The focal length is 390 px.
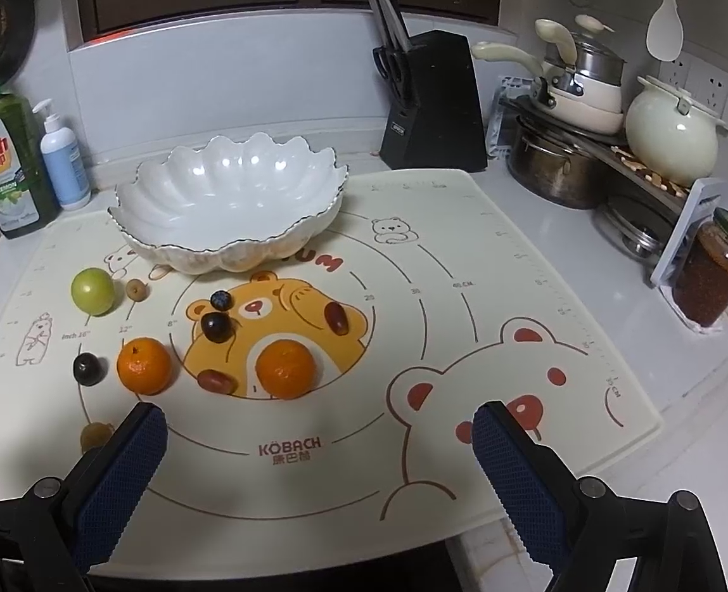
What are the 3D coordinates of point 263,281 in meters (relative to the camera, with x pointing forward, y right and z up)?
(0.392, -0.103, 0.015)

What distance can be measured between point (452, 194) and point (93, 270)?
0.486 m

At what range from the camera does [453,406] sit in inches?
11.88

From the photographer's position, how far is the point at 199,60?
47.5 centimetres

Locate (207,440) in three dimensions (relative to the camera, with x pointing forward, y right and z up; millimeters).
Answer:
(259, -114, -109)

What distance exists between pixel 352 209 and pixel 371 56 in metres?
0.283

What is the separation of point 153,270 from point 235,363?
17.4 cm

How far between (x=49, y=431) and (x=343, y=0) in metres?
0.726

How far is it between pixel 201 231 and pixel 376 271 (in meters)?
0.219

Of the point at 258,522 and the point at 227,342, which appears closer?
the point at 258,522

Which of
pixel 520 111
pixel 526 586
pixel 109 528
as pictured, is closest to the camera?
pixel 109 528

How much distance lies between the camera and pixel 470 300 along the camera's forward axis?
39.7cm

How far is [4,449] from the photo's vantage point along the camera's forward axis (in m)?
0.209

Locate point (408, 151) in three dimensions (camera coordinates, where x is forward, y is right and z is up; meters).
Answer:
(0.566, 0.071, 0.219)

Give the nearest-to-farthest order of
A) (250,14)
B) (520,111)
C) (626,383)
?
(626,383)
(250,14)
(520,111)

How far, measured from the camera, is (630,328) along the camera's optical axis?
387mm

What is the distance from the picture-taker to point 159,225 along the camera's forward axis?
0.436m

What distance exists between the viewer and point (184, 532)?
205 millimetres

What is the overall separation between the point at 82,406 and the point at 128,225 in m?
0.216

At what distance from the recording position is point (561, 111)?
50.5 centimetres

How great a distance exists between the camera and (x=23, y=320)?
31.5 centimetres

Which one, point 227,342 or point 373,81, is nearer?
point 227,342
